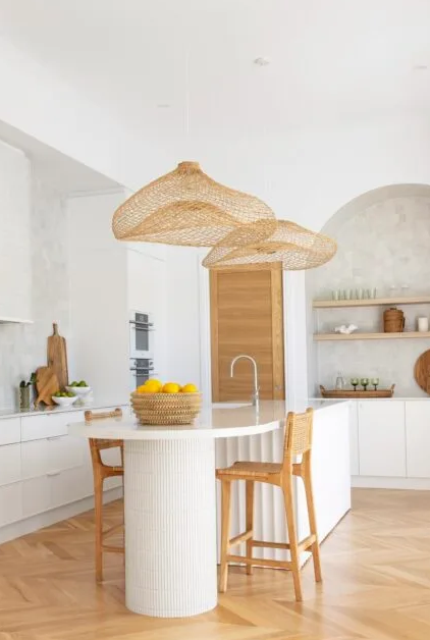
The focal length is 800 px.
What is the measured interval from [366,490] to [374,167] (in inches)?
115

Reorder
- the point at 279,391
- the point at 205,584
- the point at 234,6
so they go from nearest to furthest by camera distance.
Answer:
the point at 205,584
the point at 234,6
the point at 279,391

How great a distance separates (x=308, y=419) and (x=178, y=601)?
1097mm

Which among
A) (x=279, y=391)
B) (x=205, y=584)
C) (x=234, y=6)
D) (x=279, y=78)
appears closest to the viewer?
(x=205, y=584)

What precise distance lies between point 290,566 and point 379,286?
4.54 m

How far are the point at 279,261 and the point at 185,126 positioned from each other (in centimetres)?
166

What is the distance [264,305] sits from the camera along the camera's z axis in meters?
7.75

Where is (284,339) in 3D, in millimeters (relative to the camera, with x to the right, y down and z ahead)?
(654, 189, 7633)

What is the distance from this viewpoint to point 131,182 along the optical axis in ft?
24.3

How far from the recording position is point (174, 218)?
4010mm

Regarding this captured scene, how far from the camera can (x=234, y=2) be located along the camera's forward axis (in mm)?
4904

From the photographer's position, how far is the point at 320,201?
301 inches

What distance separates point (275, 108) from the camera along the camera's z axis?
695 cm

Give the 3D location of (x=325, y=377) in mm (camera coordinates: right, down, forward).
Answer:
(1087, 571, 8016)

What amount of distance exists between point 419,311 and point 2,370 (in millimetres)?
3948

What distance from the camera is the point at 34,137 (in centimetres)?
569

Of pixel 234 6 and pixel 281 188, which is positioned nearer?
pixel 234 6

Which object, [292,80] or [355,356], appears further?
[355,356]

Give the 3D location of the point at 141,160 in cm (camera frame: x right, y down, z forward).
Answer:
(-71, -153, 773)

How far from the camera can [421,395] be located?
7.73 metres

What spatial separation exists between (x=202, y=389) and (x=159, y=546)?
4328 mm

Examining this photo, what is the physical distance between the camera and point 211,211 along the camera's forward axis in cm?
397
